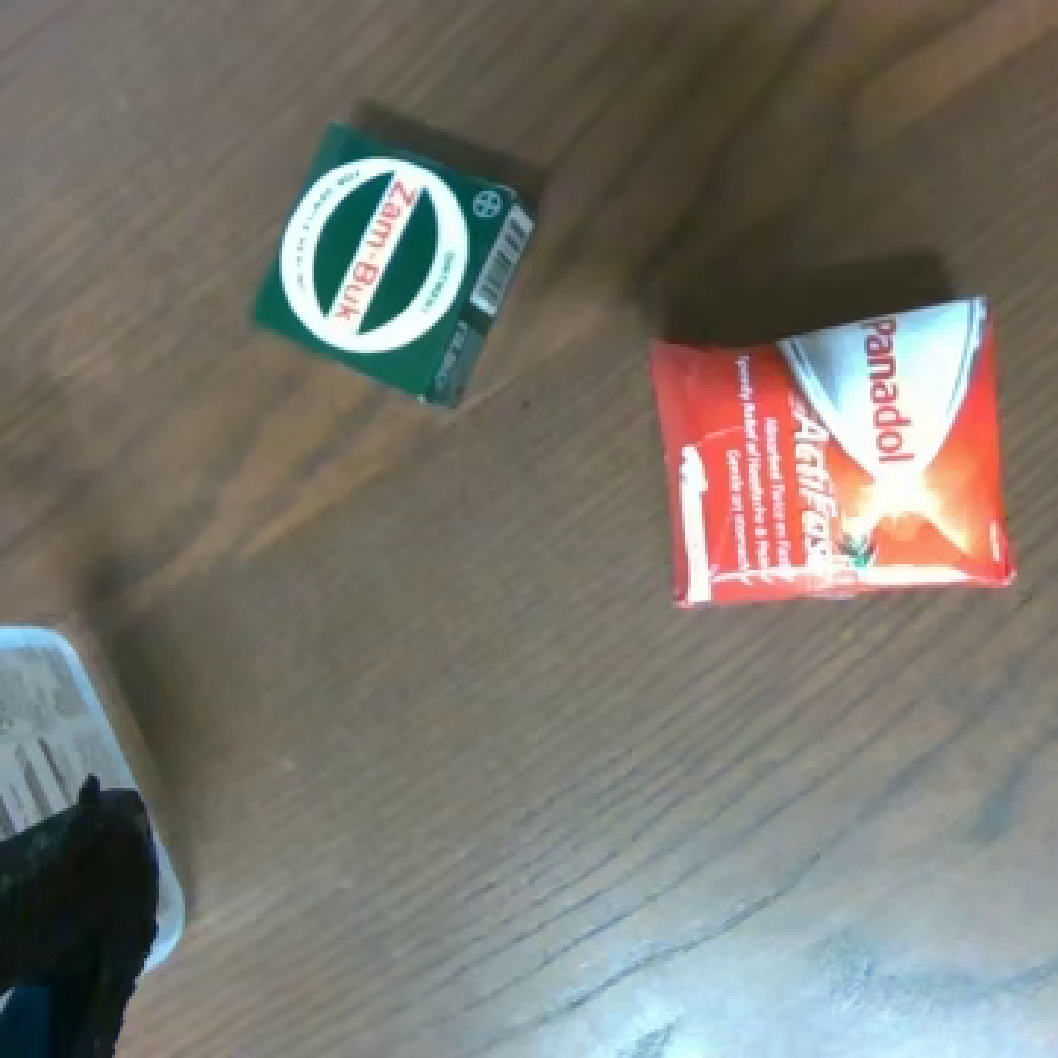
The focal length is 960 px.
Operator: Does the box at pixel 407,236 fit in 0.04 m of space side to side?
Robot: no
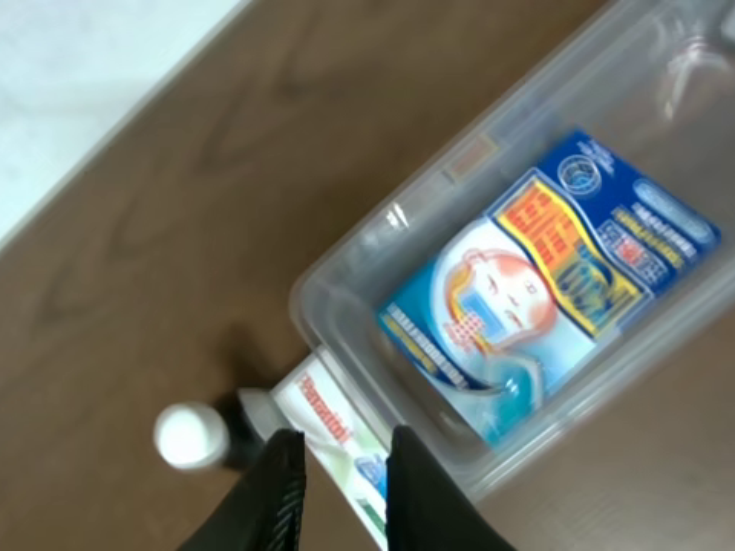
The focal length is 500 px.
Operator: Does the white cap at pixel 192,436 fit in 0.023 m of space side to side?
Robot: no
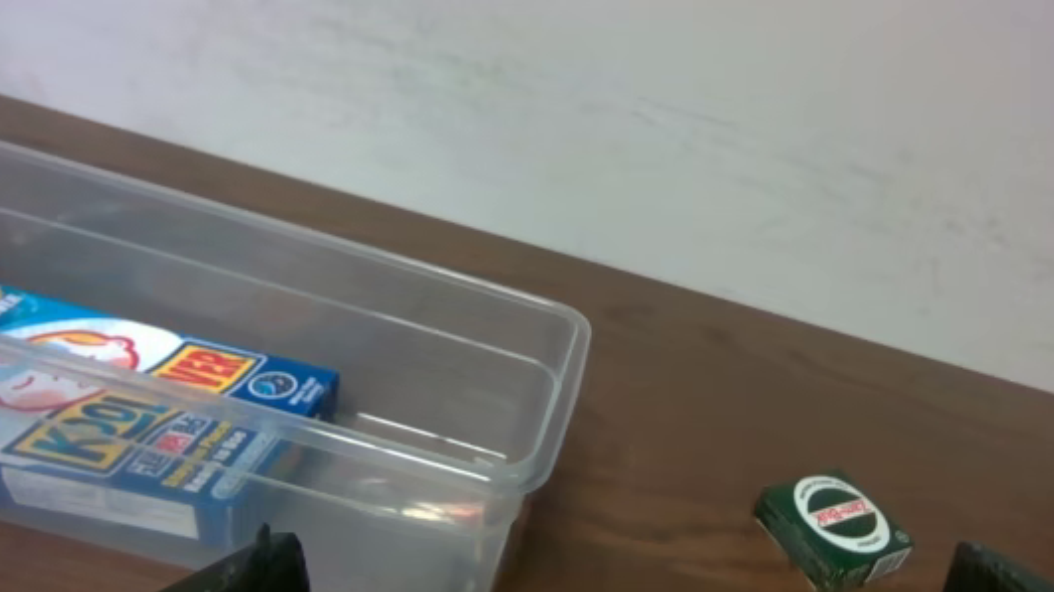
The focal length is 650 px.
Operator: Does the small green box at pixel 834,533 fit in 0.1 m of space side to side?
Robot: yes
